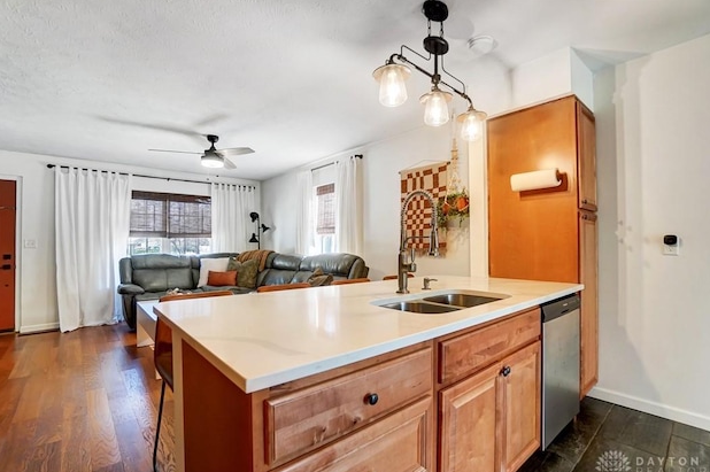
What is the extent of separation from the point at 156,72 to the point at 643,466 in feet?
12.3

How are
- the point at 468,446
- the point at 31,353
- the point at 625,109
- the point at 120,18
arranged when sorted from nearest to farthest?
the point at 468,446 < the point at 120,18 < the point at 625,109 < the point at 31,353

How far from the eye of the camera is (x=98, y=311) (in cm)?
474

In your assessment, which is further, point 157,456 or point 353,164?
point 353,164

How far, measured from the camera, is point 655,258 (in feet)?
7.07

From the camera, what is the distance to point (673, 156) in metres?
2.09

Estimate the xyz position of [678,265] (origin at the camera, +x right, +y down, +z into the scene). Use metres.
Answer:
(2.02, 0.19, 2.07)

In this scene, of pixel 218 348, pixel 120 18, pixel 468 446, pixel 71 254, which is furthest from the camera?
pixel 71 254

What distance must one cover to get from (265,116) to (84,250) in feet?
11.6

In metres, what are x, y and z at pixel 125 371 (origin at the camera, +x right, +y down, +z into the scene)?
(-2.07, 1.22, 3.00)

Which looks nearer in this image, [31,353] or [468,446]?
[468,446]

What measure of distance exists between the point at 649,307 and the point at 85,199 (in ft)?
20.9

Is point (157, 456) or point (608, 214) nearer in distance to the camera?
point (157, 456)

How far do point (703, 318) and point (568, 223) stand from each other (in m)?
0.94

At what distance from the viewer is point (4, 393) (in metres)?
2.54

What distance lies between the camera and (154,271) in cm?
499

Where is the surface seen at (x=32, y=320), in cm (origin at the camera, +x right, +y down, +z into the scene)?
(-428, 113, 442)

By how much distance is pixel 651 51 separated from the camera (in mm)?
2139

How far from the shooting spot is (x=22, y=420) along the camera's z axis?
215 centimetres

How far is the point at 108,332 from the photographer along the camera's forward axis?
4.35m

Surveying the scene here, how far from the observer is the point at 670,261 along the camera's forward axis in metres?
2.10

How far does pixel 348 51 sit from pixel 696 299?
263 cm

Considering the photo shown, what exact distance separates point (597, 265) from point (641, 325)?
45cm
